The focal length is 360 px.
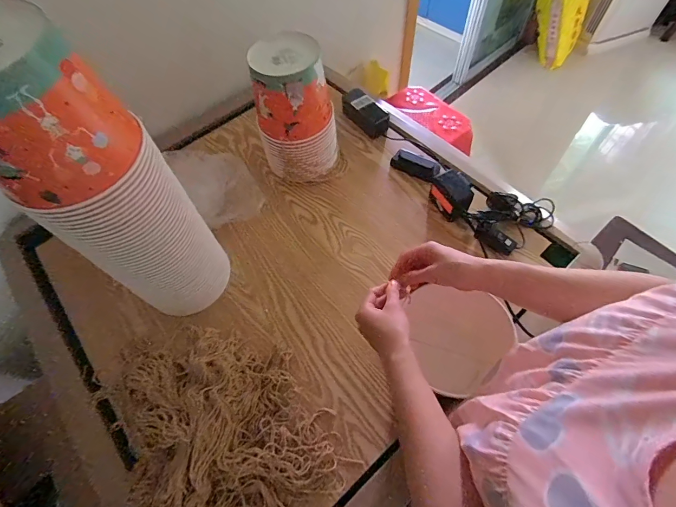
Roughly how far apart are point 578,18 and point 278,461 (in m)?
2.36

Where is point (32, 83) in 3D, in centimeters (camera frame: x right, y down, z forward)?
(-26.0, -14.5, 30.4)

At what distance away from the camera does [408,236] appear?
0.72 metres

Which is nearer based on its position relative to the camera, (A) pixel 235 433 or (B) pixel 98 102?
(B) pixel 98 102

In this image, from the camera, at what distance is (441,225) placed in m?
0.73

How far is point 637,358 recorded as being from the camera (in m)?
0.27

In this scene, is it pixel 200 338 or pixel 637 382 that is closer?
pixel 637 382

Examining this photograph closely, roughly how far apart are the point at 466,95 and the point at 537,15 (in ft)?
1.56

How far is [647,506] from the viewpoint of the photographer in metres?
0.19

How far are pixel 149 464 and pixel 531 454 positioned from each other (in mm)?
505

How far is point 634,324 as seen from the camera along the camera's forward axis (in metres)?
0.29

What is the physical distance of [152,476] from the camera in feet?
1.64

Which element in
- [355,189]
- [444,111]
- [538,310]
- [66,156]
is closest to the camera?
[66,156]

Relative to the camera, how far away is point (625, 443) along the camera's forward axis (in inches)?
8.74

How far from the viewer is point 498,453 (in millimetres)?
283

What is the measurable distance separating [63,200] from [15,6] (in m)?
0.17

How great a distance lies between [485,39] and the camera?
1.91 metres

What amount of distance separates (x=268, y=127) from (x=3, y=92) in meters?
0.43

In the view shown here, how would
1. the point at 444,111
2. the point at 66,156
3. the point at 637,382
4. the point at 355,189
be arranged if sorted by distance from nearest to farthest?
1. the point at 637,382
2. the point at 66,156
3. the point at 355,189
4. the point at 444,111

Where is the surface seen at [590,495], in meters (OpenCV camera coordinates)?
(0.149, 0.143, 0.211)

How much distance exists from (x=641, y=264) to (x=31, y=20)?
52.68 inches

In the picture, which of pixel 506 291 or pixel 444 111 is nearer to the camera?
pixel 506 291

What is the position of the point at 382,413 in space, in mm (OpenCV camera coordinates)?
(70, 254, 567)
